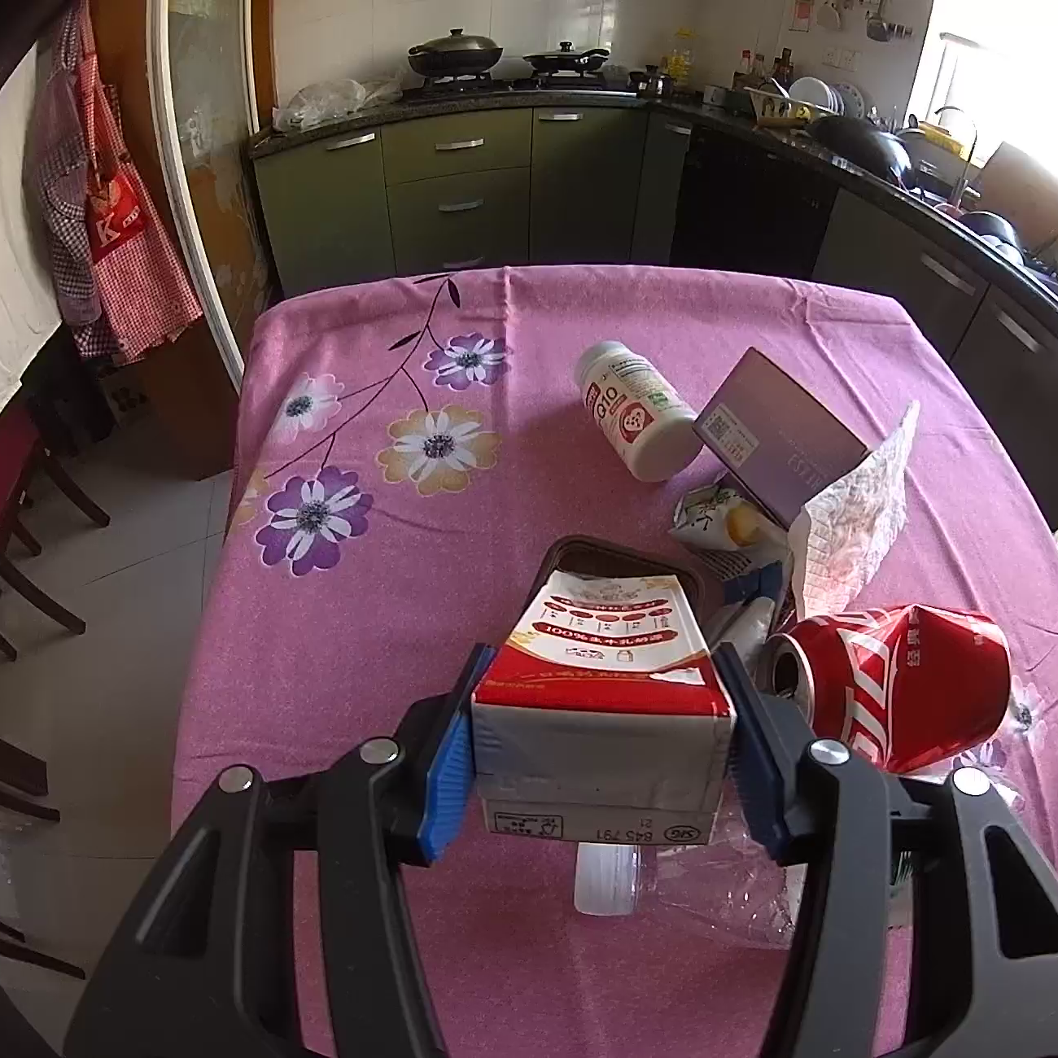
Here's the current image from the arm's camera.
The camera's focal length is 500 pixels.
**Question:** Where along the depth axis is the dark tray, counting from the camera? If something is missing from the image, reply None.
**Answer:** roughly 9 inches

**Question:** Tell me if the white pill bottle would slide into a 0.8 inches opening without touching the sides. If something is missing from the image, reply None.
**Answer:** no

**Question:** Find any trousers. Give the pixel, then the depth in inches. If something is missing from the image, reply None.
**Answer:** None

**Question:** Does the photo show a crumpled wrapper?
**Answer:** yes

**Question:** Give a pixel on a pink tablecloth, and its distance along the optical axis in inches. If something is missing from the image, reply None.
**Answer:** (x=346, y=651), 8 inches

